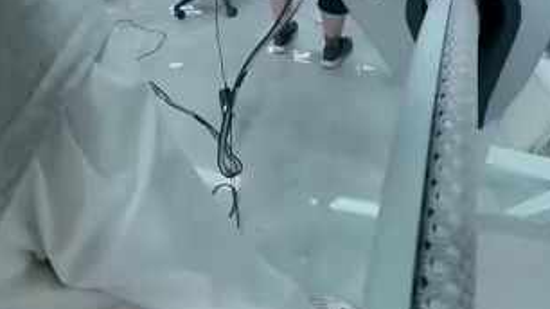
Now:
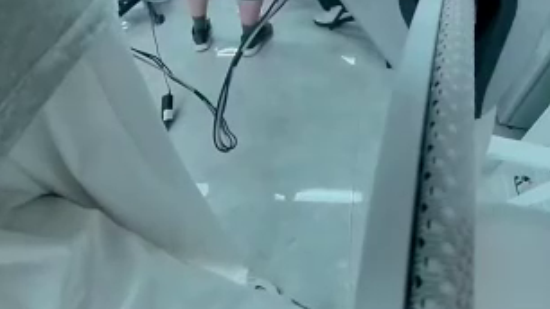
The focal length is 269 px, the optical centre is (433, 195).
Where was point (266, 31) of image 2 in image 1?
[348, 46]
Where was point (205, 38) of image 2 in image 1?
[284, 42]
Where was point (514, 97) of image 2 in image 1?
out of view
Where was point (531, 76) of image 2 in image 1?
out of view
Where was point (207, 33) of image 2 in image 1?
[287, 37]
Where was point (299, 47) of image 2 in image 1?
[379, 67]
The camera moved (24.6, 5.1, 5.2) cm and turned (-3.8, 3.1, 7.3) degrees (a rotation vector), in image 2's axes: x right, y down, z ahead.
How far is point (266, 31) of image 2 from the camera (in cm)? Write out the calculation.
Same point in image 1: (348, 46)
Lens distortion: too large to triangulate
Depth ≈ 113.5 cm
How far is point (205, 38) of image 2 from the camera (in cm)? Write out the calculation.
Same point in image 1: (284, 42)
Lens distortion: too large to triangulate
Depth ≈ 103.1 cm
